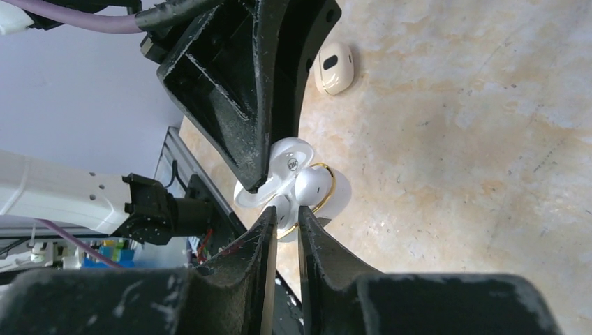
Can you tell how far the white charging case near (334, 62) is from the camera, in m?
It's about 0.31 metres away.
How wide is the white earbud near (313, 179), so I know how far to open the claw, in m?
I'd say 0.02 metres.
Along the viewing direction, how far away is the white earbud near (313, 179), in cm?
The depth is 15 centimetres.
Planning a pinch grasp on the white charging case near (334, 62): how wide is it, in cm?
It's about 4 centimetres across.
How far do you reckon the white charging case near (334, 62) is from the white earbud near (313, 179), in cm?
20 centimetres or so.
